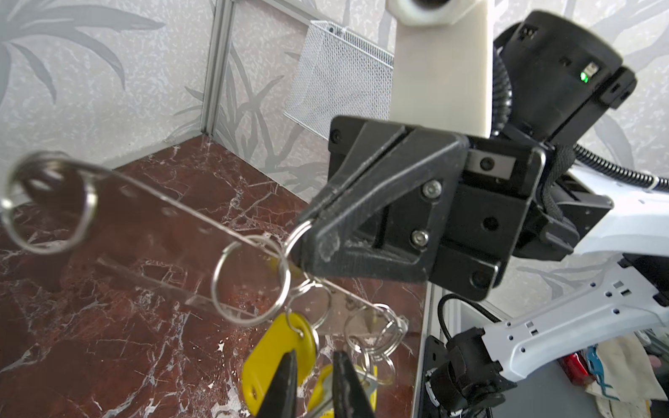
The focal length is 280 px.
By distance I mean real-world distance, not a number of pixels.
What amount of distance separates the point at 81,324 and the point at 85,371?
0.061 meters

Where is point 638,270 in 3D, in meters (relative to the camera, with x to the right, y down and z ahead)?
(0.333, 0.063, 0.338)

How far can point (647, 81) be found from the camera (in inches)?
19.57

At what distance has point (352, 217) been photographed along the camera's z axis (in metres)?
0.095

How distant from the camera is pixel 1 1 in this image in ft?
1.094

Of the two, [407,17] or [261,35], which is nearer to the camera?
[407,17]

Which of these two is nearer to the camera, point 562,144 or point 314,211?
point 314,211

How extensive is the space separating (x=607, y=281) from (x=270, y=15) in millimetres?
740

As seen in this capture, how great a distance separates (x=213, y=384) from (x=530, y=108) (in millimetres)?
450

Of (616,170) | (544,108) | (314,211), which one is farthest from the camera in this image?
(616,170)

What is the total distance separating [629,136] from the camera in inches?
21.02

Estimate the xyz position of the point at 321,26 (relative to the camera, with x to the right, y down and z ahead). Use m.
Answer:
(-0.027, -0.334, 0.551)

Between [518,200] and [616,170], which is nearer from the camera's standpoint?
[518,200]

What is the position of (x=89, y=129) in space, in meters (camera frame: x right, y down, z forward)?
(-0.479, -0.144, 0.517)

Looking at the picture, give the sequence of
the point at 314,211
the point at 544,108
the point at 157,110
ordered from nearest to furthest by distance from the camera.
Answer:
the point at 314,211, the point at 544,108, the point at 157,110

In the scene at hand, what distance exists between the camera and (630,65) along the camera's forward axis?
0.495 metres

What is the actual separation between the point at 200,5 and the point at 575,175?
28.60 inches

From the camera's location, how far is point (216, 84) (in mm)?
744

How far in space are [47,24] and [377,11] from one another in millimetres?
553

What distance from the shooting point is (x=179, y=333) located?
15.94 inches

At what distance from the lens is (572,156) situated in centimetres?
20.2

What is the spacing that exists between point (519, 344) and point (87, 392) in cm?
54.6

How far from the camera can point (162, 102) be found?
0.643 meters
